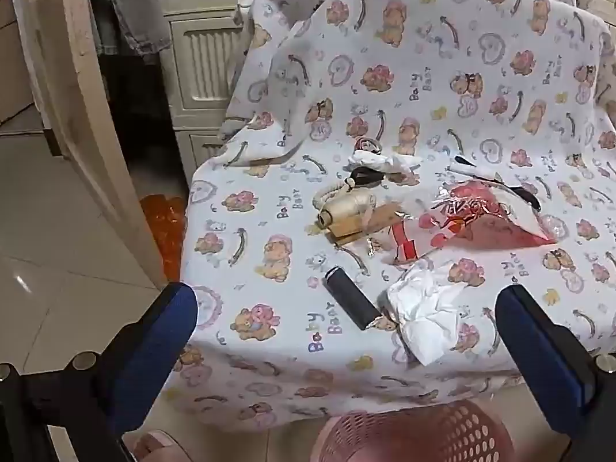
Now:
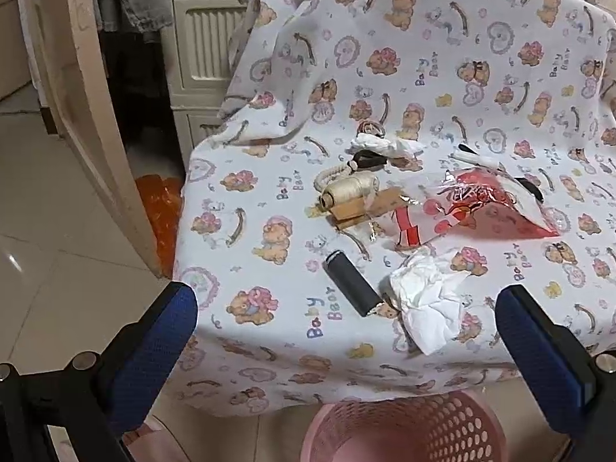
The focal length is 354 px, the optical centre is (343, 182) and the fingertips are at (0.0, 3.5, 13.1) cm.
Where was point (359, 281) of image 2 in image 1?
[358, 296]
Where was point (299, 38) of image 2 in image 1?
[293, 59]
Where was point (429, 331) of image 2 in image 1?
[427, 342]
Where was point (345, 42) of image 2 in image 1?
[339, 61]
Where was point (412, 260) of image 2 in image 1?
[409, 274]
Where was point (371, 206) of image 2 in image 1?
[369, 222]
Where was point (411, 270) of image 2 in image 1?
[408, 283]
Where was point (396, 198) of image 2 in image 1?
[392, 213]
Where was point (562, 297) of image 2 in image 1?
[560, 303]
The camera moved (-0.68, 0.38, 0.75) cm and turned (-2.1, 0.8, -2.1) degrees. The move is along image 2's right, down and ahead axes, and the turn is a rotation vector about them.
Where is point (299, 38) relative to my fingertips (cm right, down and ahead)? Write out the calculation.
Same point in image 1: (293, 59)
Lens distortion: small
Corrected for the turn = (293, 59) rotated by (2.1, -0.8, 2.1) degrees = (292, 42)
Shift in x = 292 - 299 = -7 px, too small to triangulate
Depth by eye ~ 31.8 cm
Right of the camera ~ -4.2 cm
Down from the camera ~ -13.8 cm
Offset = (right, down, depth) - fingertips = (-4.2, -13.8, 31.8) - (0.0, 3.5, 13.1) = (-4.2, -17.3, 18.7) cm
Is that point where the fingertips would close? no
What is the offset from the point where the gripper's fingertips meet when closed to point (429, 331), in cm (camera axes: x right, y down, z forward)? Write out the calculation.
Same point in image 1: (427, 342)
Lens distortion: large, but it mostly cancels out here
Corrected for the turn = (427, 342) rotated by (2.1, -0.8, 2.1) degrees = (415, 329)
Shift in x = 415 - 429 = -14 px
Pixels from centre = 415 - 343 = 72 px
Depth = (focal length * move right - pixels from centre * move ahead) / shift = (354 * (-0.68) - 72 * 0.75) / (-14) = (-240.72 - 54) / (-14) = -294.72 / (-14) = 21.1 cm
Right of the camera ~ 5.6 cm
Down from the camera ~ 9.6 cm
Offset = (right, down, depth) - fingertips = (5.6, 9.6, 21.1) - (0.0, 3.5, 13.1) = (5.6, 6.1, 8.0) cm
Is that point where the fingertips would close? no
